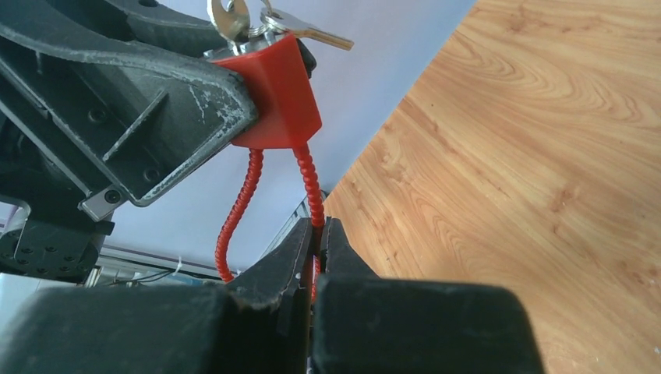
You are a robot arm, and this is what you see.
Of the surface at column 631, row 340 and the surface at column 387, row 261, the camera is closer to the surface at column 631, row 340.
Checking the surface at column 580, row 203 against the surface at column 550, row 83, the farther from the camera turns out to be the surface at column 550, row 83.
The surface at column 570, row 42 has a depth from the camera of 38 cm.
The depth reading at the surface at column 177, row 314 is 3 cm.
